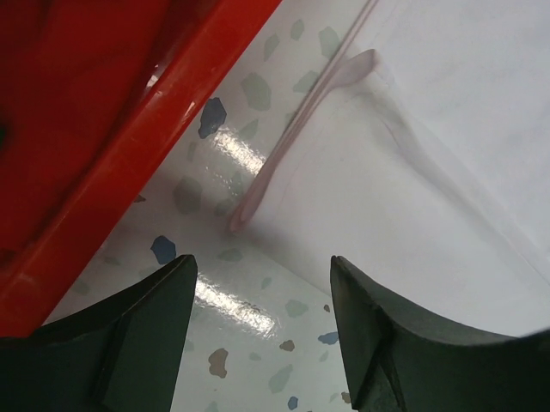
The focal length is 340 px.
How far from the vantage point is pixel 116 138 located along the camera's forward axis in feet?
0.30

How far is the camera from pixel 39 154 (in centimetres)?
13.5

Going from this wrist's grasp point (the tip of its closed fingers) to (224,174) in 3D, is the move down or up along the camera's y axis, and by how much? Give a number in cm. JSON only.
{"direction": "up", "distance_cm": 4.3}

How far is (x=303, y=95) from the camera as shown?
0.18 meters

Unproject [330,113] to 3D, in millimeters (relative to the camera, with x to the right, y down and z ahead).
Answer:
(29, -55, 192)

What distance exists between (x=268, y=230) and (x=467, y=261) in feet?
0.51

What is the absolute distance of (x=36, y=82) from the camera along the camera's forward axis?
12.7cm

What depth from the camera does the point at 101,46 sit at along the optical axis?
0.410 ft

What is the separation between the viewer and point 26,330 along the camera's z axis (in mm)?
92

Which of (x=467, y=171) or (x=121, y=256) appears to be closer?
(x=121, y=256)

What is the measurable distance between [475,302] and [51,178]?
11.22 inches

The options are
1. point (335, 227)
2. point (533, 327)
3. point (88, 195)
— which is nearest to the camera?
point (88, 195)

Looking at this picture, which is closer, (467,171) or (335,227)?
(335,227)

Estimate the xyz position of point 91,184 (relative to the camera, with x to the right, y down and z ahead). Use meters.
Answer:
(-0.052, -0.007, 0.092)

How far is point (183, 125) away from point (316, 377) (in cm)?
18.9

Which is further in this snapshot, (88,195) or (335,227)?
(335,227)

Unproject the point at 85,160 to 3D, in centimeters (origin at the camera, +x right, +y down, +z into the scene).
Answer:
(-8.2, -2.1, 14.0)

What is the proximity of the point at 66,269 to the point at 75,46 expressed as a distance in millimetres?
87

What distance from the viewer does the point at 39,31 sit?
0.405 ft

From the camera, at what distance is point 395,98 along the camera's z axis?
20.4 cm

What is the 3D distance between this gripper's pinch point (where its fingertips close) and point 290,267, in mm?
54

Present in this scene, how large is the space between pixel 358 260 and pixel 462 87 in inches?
5.25

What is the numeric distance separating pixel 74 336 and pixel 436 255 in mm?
227

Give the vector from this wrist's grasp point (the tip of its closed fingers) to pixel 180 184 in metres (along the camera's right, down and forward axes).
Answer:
(-0.044, -0.037, 0.024)

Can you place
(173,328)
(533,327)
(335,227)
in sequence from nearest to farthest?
(173,328), (335,227), (533,327)

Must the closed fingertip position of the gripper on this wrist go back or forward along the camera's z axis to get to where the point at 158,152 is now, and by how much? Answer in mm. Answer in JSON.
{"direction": "back", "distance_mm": 52}

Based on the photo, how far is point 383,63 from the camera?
0.647 ft
